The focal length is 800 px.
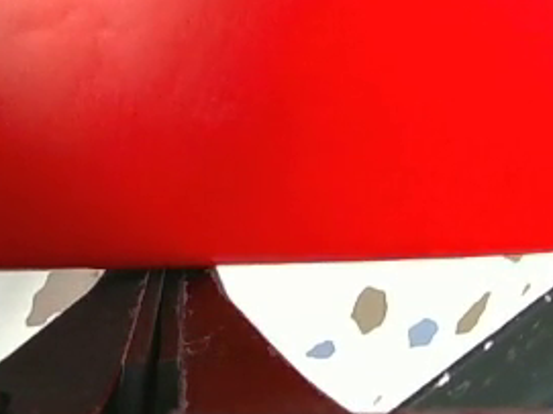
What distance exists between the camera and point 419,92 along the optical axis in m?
0.126

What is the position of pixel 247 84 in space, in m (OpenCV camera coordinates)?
(-0.004, -0.017, 0.109)

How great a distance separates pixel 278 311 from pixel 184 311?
0.136 metres

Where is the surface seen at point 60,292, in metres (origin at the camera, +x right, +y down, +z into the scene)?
(-0.051, 0.020, 0.187)

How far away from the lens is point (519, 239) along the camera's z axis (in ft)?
0.517

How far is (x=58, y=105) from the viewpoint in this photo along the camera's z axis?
9.8 cm

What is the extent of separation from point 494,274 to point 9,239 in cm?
22.6

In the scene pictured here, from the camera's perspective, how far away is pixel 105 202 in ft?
0.351

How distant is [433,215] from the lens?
5.54 inches

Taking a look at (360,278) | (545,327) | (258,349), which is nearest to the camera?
(258,349)

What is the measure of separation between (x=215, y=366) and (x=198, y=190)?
35 millimetres

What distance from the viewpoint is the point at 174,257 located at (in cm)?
11.7

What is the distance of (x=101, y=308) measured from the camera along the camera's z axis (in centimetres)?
10.1

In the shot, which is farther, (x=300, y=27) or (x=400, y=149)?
(x=400, y=149)

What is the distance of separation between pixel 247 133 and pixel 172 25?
0.067ft

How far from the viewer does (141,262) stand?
11.3 centimetres

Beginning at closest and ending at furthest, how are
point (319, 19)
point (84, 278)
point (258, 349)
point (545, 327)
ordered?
1. point (258, 349)
2. point (319, 19)
3. point (84, 278)
4. point (545, 327)

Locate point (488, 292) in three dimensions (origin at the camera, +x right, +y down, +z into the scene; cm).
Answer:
(7.6, 3.0, 30.0)

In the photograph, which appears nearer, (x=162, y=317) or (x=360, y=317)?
(x=162, y=317)

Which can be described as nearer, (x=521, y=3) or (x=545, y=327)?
(x=521, y=3)

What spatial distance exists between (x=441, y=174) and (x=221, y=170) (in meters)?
0.043

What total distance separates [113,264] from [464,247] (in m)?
0.068

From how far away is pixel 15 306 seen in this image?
0.181 meters
